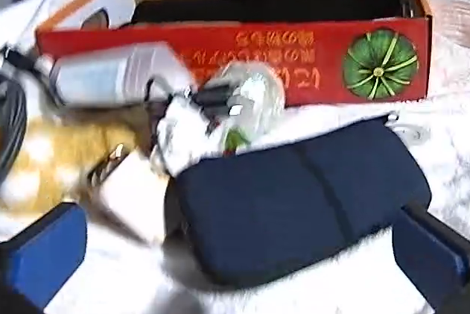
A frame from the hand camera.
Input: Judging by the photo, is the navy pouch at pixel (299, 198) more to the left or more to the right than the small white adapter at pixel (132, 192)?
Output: right
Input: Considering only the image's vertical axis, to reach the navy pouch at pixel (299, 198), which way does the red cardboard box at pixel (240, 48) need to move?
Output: down
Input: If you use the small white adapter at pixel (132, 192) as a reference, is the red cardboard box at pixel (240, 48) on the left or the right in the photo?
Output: right
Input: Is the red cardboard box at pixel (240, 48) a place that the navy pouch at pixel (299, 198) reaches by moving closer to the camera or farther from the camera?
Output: farther
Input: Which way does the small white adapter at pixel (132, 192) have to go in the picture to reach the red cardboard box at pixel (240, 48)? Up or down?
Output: up
